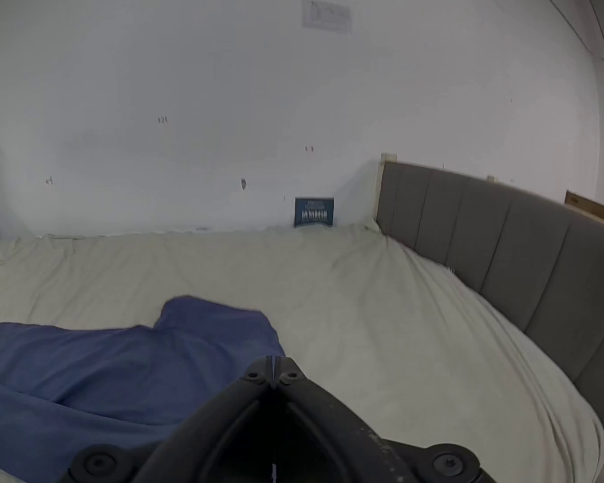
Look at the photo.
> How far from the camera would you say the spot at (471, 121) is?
1.131 metres
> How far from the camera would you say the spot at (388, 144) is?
1.090 metres
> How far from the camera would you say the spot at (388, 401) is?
0.305 metres
